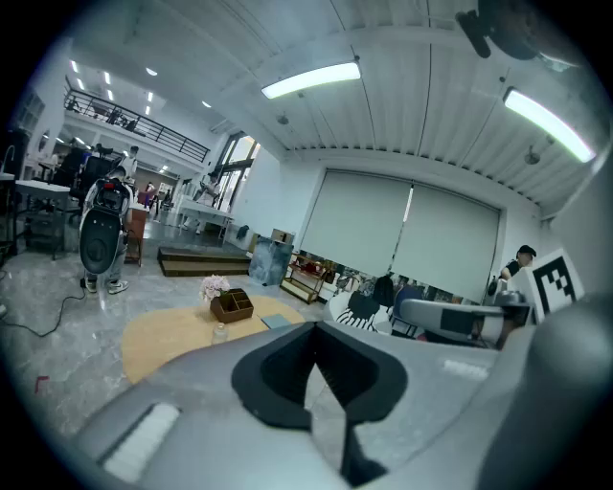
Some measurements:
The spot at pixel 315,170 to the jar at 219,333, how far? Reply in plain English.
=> They're about 2.91 metres apart.
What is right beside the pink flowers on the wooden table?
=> A brown box with compartments is next to the pink flowers.
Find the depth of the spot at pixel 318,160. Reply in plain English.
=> It's about 2.64 metres away.
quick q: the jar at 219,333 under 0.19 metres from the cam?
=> no
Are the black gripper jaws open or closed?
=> The jaws look nearly closed, with their tips close together.
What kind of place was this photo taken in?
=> It was taken in a large indoor workshop or lab-like space with a shiny grey floor.
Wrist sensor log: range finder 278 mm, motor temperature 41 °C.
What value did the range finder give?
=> The range finder gave 278 mm.
